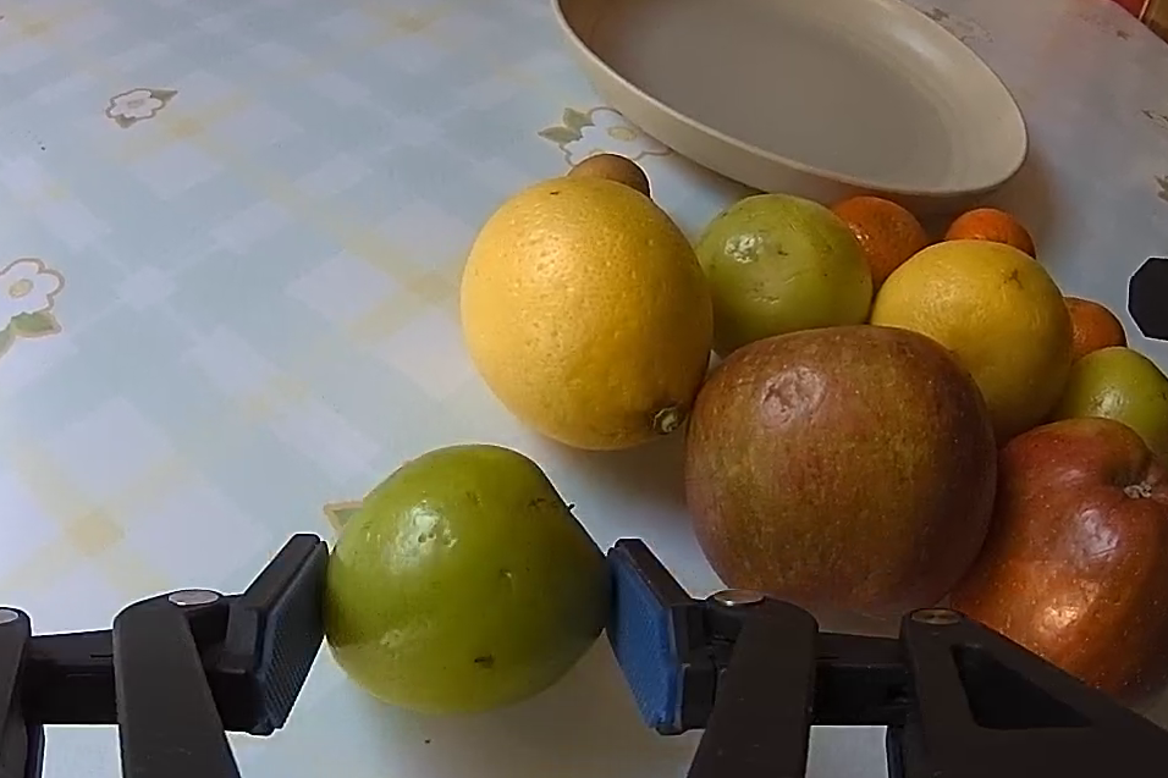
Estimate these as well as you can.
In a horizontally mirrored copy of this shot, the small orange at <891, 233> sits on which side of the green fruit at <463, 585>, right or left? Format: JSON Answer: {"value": "left"}
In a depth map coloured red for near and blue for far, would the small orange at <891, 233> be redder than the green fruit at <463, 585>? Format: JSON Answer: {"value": "no"}
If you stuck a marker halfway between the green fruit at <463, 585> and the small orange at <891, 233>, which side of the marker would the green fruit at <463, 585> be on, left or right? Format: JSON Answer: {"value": "left"}
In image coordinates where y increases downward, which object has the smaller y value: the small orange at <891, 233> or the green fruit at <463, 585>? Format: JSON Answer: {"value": "the small orange"}
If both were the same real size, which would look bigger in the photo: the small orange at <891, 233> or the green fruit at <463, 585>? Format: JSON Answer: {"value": "the green fruit"}
